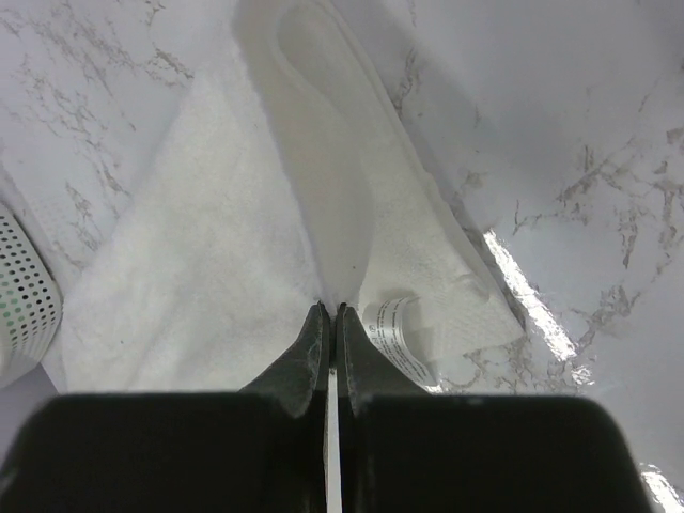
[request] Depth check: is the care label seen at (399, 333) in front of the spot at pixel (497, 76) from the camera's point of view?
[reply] No.
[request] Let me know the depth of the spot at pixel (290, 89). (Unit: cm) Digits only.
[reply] 22.7
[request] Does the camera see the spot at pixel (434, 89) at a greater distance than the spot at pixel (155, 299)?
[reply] No.
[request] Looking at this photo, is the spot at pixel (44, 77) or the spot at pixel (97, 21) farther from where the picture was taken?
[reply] spot at pixel (44, 77)
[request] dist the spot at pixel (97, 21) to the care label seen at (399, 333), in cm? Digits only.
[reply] 33.1
